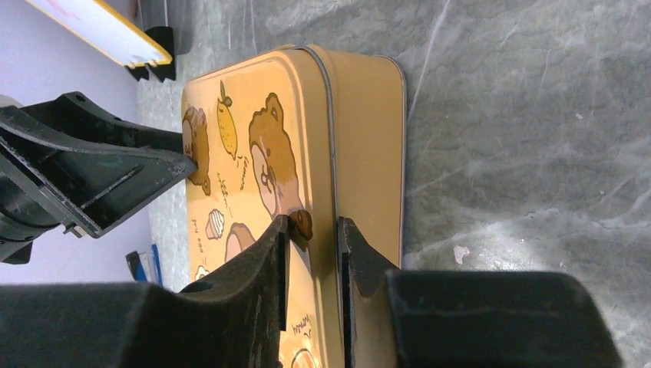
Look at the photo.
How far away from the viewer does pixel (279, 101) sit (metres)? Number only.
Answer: 0.136
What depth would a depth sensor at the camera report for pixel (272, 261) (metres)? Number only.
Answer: 0.100
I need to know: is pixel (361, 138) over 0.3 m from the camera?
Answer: no
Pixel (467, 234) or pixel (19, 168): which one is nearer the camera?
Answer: pixel (467, 234)
